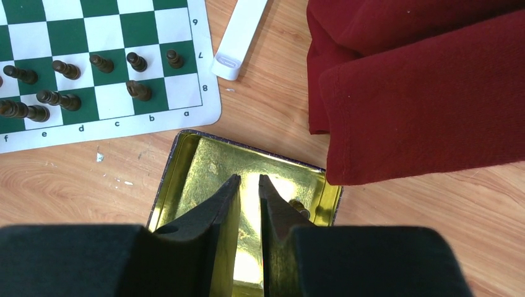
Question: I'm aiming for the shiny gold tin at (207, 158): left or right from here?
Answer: left

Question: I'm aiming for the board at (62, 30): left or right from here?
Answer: left

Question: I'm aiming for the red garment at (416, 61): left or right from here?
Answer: right

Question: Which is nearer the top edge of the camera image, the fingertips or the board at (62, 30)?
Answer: the board at (62, 30)

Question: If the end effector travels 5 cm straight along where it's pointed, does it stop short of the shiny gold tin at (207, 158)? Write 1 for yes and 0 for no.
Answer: 1

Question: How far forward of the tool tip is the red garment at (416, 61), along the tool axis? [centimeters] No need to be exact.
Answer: 2 cm

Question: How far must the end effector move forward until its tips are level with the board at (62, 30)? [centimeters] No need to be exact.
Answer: 19 cm

